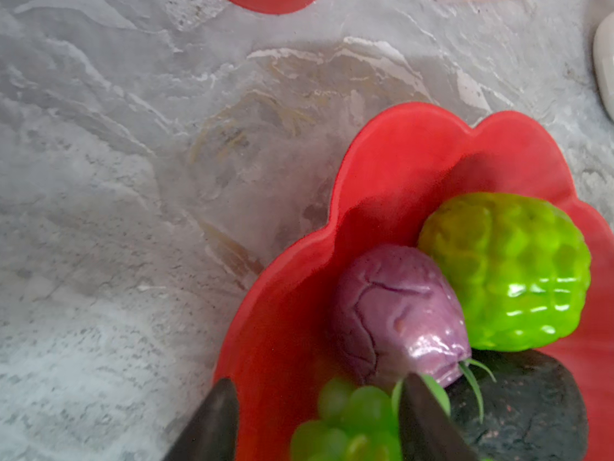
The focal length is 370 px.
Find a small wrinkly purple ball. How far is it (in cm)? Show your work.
Position in the image: (399, 327)
Edge pixels: (333, 333), (459, 305)
Size in the image = √((459 − 333)² + (333 − 305)²) = 129 px
Physical size ≈ 4.9 cm
Depth = focal length × physical size ÷ size in the image = 370 × 4.9 ÷ 129 = 14.1 cm
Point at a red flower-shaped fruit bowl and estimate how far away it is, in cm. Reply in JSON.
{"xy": [417, 159], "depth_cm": 17.0}
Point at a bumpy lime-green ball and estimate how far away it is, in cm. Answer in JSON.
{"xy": [505, 245], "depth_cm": 15.3}
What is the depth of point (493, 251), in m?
0.154
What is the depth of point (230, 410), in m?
0.086
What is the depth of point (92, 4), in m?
0.143
